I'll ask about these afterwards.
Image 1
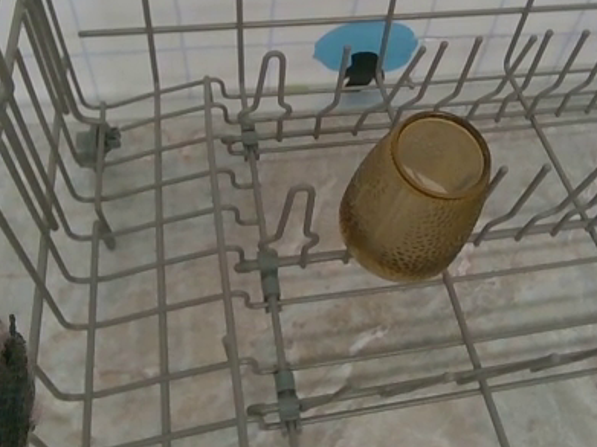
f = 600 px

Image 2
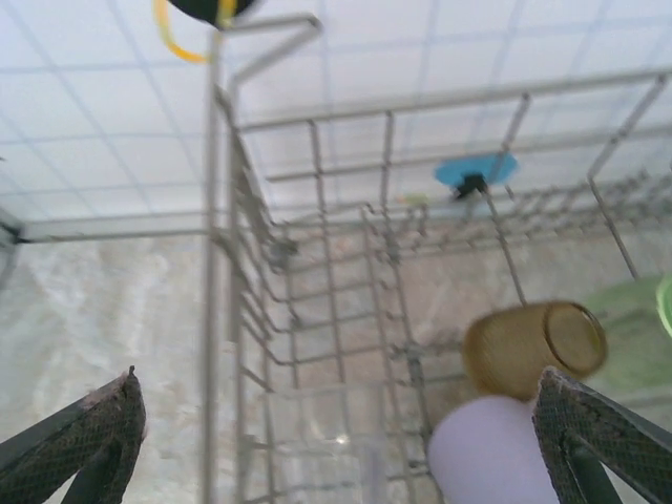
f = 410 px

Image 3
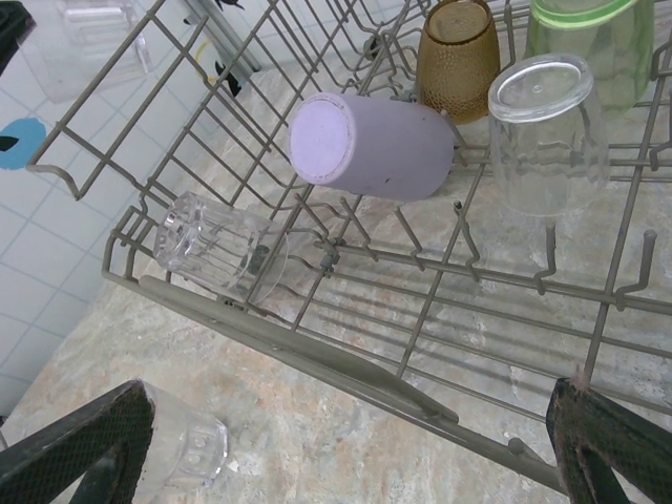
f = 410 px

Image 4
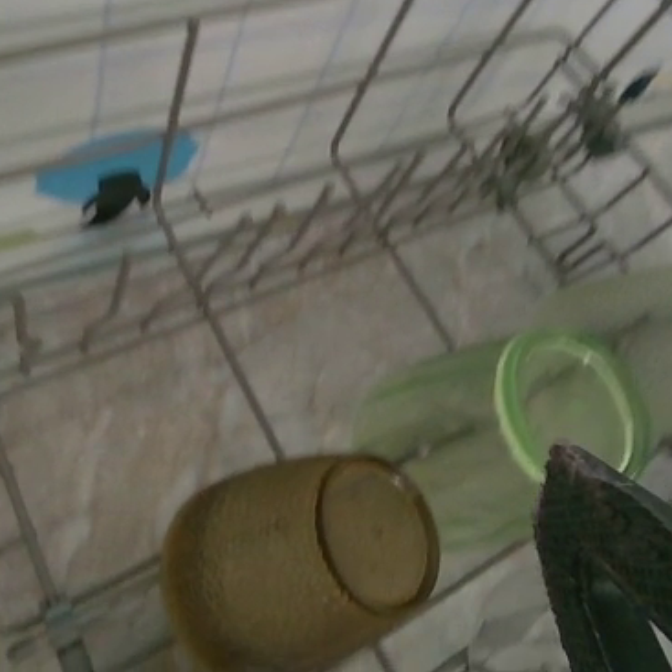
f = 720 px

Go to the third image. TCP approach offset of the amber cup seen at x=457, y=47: 270 millimeters
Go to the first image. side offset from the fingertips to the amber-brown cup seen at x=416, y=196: right: 46 millimeters
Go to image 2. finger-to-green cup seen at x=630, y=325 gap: 273 millimeters
